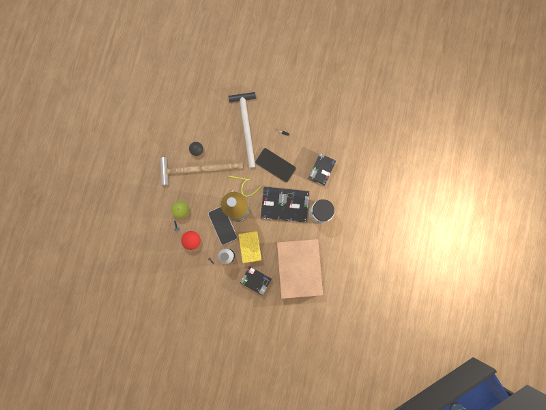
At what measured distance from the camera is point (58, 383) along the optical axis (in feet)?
4.649

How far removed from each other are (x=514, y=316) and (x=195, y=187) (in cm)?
135.8

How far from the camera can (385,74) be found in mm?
1569

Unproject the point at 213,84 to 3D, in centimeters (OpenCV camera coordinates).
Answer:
(-24.8, -50.0, 155.4)

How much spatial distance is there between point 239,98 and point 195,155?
0.295 meters

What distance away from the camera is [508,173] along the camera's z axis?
1.530 metres

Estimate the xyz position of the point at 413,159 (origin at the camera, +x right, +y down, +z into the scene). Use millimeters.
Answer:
(576, -186, 1531)

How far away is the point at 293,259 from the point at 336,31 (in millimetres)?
973

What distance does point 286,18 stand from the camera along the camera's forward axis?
5.216 feet

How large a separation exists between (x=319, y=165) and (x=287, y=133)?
0.186 metres

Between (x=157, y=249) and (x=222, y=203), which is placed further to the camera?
(x=157, y=249)

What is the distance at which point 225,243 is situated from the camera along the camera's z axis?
1475 mm

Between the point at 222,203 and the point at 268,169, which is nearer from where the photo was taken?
the point at 222,203

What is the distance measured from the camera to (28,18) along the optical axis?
1.573 meters

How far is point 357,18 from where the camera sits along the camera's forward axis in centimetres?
159.4

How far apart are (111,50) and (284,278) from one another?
1.175 metres

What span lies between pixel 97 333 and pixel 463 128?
1675 millimetres

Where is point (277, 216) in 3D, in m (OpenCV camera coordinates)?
(0.018, 0.047, 1.482)

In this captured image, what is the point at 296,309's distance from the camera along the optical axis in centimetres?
145.9

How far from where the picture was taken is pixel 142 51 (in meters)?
1.565
